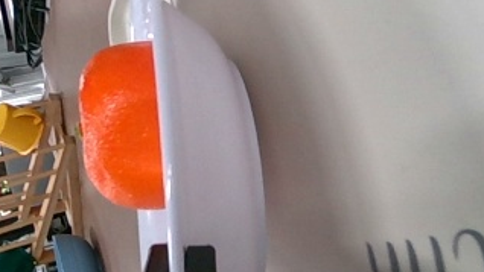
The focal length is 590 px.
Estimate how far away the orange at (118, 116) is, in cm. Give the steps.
Actual span: about 6.2 cm
Endpoints: (114, 46), (125, 205)
Span in pixels = sqrt((125 - 114)^2 + (205 - 46)^2) = 159 px
Distance from the camera = focal length * actual span / span in pixels = 590 * 6.2 / 159 = 23.0 cm
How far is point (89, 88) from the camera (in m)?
0.223
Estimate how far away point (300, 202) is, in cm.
22.1
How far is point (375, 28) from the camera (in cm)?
15.9
